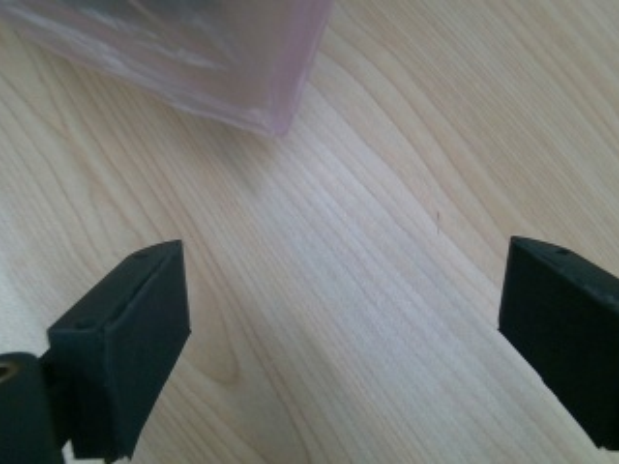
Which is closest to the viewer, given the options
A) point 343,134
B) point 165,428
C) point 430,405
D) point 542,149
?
point 165,428

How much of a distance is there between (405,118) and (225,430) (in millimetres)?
142

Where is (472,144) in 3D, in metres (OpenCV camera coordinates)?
(0.074, -0.040, 0.191)

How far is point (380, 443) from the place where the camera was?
140mm

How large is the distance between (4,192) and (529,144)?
0.216 m

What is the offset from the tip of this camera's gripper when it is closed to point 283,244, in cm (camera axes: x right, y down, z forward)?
(-1.9, -0.4, 4.1)

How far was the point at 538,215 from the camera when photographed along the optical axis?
18.7 centimetres

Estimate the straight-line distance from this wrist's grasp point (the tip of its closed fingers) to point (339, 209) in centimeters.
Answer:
5.4

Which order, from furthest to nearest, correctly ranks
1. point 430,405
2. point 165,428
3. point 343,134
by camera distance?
point 343,134, point 430,405, point 165,428

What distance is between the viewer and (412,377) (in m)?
0.150

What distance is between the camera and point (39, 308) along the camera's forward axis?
128mm

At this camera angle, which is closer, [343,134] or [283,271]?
[283,271]

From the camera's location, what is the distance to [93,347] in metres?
0.060

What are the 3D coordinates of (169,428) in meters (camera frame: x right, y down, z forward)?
(-0.042, 0.060, 0.126)

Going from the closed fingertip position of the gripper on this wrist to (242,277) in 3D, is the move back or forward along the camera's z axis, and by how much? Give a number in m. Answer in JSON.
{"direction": "forward", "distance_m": 0.034}

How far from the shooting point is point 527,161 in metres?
0.196

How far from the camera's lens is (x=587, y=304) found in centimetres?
7.0

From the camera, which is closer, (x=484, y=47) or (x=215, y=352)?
(x=215, y=352)

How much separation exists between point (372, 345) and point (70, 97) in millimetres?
140

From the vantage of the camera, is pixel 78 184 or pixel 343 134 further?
pixel 343 134

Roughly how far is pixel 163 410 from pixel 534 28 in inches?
10.10

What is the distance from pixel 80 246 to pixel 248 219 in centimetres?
5.6

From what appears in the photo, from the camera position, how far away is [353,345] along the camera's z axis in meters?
0.148

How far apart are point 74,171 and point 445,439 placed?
159 millimetres

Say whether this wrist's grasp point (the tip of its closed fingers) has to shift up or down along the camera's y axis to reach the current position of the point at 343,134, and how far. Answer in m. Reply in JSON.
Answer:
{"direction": "up", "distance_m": 0.049}

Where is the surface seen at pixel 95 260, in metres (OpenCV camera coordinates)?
(-0.069, 0.009, 0.136)

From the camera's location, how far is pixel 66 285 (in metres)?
0.131
